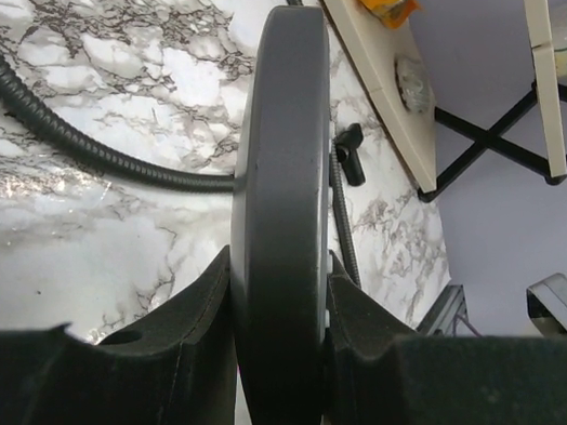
### Say how far the hose seen at (60,130) is from the surface at (262,206).
Straight line: 18 centimeters.

### Please report how much more distance separates the camera from the hose seen at (60,130) than from the surface at (318,287).
13 centimeters.

### What's the distance from my viewpoint to the surface at (322,148)?
The camera is 8 centimeters from the surface at (322,148).

### Report the depth value at the surface at (502,158).
Around 84 centimeters.

### i need the depth for the surface at (134,5)
28 centimeters.

### What's the camera depth reading for the surface at (526,40)?
I'd say 76 centimeters.

